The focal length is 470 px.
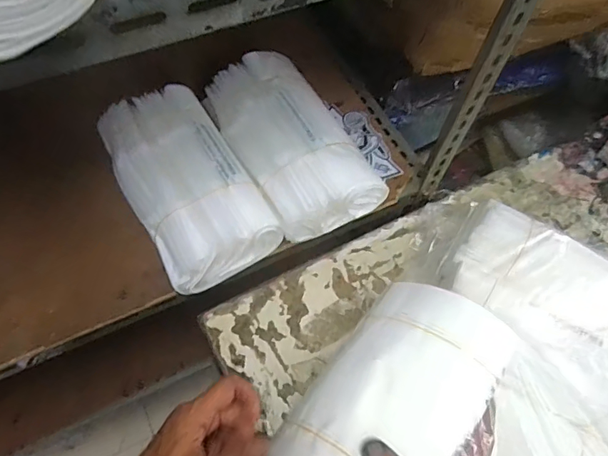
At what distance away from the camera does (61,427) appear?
2.939 feet

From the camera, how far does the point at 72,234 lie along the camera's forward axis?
0.62 m

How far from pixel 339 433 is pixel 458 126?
0.40 metres

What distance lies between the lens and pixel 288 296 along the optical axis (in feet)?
2.08

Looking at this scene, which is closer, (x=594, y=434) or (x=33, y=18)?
(x=33, y=18)

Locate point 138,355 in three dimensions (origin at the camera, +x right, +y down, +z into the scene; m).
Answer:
(-0.340, 0.263, 0.966)

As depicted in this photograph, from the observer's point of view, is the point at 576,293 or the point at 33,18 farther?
the point at 576,293

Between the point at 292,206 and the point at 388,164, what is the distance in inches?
8.02

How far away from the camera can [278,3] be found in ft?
1.05

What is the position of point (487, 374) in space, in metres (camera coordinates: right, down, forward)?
(0.161, 0.129, 0.415)

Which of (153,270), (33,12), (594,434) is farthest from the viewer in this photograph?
(153,270)

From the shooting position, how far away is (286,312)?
2.051 feet

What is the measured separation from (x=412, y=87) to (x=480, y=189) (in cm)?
26.2

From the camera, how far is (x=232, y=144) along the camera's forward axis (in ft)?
2.03

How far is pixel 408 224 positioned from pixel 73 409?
0.73 m

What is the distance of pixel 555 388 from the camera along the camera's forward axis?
0.49 m

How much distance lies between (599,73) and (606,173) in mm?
355

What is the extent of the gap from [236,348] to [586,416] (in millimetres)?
393

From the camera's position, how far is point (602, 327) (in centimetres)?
51.8

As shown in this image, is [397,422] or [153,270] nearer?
[397,422]

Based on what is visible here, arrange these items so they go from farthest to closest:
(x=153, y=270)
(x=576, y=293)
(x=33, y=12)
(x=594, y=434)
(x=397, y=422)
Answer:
(x=153, y=270), (x=576, y=293), (x=594, y=434), (x=397, y=422), (x=33, y=12)

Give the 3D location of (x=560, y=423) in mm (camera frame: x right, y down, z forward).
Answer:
(259, 198, 476)

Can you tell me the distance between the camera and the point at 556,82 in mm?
1025
